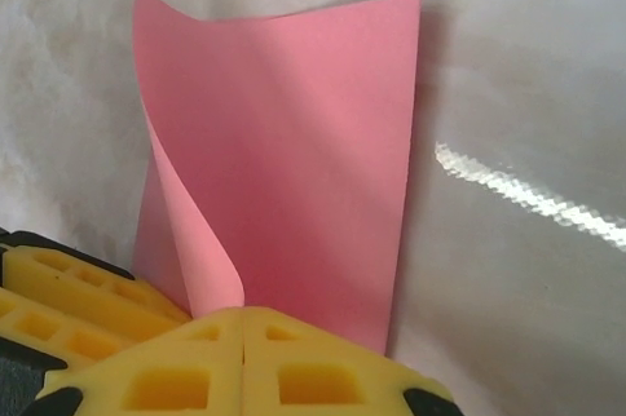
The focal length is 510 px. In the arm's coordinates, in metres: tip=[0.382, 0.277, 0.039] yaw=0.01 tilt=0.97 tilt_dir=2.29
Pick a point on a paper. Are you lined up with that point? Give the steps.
Paper: at (278, 116)
Spot straight below the gripper: (324, 320)
Offset right in the image ~ -0.010 m
Offset up in the image ~ 0.047 m
Image right, in the arm's axes = (cos(yaw), sin(yaw)) = (cos(0.01), sin(0.01)) = (1.000, 0.010)
Image up, in the arm's axes = (-sin(yaw), cos(yaw)) = (-0.010, 1.000)
Move = offset right * image right + offset up * image up = -0.010 * (1.000, 0.010) + 0.047 * (-0.010, 1.000) = (-0.010, 0.047) m
Target = tip + move = (0.382, 0.277) + (-0.010, 0.047) = (0.372, 0.324) m
Length of the move = sqrt((-0.010)**2 + 0.047**2) = 0.048 m
Lined up (within 0.02 m)? 0.048 >= 0.02, so no
